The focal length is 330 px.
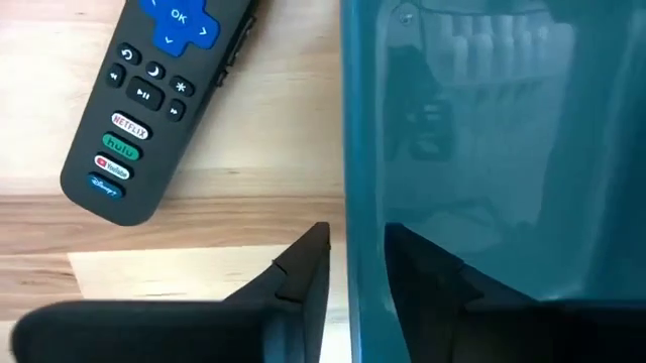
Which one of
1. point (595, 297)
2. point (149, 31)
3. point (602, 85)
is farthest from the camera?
point (595, 297)

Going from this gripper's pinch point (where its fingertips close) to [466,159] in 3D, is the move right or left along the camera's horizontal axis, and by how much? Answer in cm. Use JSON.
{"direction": "right", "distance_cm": 5.5}

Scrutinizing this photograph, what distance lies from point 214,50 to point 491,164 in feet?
0.42

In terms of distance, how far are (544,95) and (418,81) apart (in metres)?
0.06

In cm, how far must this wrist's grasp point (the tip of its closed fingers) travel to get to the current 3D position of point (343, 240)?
6.2

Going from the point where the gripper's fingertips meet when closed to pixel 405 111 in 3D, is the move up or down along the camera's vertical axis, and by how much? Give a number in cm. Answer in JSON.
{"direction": "up", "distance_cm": 5.1}

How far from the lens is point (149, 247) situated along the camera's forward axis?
174 millimetres

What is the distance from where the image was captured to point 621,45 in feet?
0.43

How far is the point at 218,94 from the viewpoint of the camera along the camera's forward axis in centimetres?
14.3

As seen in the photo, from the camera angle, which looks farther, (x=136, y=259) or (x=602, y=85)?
(x=136, y=259)

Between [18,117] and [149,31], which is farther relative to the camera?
[18,117]

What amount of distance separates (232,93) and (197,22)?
0.03 meters

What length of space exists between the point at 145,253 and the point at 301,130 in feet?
0.36

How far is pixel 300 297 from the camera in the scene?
0.06 meters

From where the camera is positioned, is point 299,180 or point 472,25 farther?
point 299,180

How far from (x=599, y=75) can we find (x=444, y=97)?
2.52 inches

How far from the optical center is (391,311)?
176 millimetres

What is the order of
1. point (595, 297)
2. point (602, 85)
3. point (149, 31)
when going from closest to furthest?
point (149, 31) → point (602, 85) → point (595, 297)

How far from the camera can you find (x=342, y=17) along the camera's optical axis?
12.7cm

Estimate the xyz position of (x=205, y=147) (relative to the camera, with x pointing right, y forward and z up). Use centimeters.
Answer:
(-5.6, 15.2, 1.8)

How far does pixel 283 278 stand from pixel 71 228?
6.30 inches

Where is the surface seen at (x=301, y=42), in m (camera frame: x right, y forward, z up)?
(-0.010, 0.135, 0.059)

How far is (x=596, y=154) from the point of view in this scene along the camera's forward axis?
148 mm

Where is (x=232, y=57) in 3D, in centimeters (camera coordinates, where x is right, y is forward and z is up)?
(-3.6, 12.5, 4.9)

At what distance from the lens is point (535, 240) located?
165mm

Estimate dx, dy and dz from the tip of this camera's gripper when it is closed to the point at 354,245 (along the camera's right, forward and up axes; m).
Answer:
(0.004, 0.049, -0.010)

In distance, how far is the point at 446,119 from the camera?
5.61 inches
